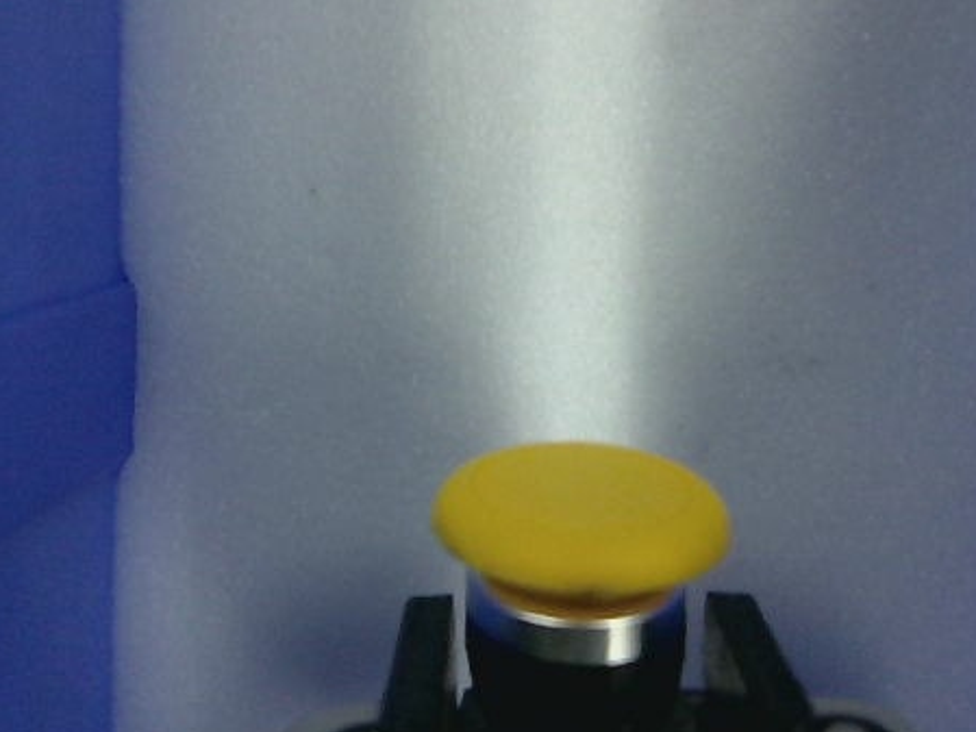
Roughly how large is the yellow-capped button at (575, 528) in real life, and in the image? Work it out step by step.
Physical size ≈ 4.2 cm
Endpoints: (435, 528), (729, 528)
Size in pixels = 729 - 435 = 294 px
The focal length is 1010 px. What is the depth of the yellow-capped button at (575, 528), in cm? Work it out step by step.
Depth = focal length * physical size / size in pixels = 1010 * 4.2 / 294 = 14.4 cm
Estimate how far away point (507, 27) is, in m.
0.181
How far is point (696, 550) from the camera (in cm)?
13.8
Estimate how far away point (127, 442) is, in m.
0.186
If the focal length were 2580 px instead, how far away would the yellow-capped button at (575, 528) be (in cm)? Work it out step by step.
Depth = focal length * physical size / size in pixels = 2580 * 4.2 / 294 = 36.9 cm
